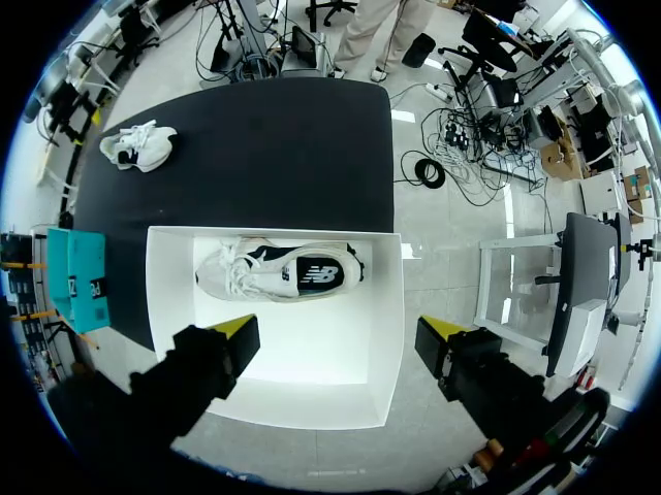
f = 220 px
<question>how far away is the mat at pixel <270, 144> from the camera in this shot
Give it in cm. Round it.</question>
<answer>40 cm or so.</answer>
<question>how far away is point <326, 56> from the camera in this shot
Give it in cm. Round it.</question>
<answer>99 cm or so.</answer>
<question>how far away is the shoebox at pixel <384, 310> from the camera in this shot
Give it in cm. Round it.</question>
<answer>32 cm or so.</answer>
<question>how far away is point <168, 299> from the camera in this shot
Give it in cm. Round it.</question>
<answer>29 cm or so.</answer>
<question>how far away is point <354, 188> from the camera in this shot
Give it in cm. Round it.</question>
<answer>40 cm or so.</answer>
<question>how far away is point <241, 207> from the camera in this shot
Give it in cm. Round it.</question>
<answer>39 cm or so.</answer>
